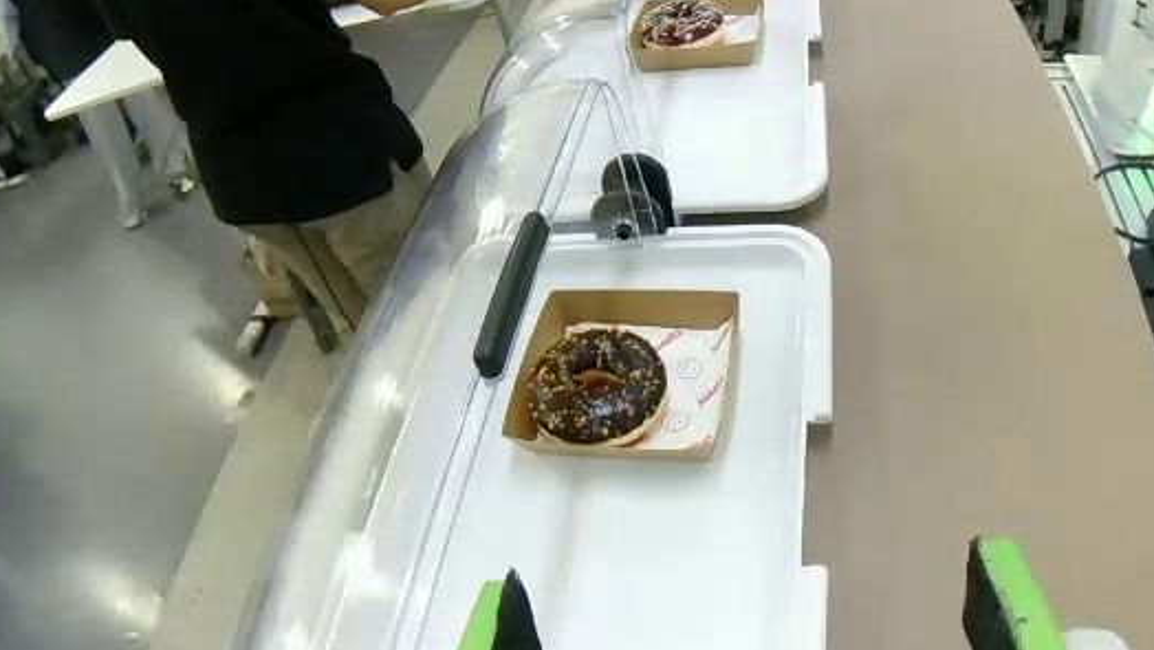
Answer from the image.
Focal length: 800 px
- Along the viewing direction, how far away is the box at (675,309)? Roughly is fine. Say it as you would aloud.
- five hundred seventy-one millimetres
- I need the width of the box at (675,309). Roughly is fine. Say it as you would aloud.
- one hundred forty-seven millimetres
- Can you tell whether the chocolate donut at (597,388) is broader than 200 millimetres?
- no
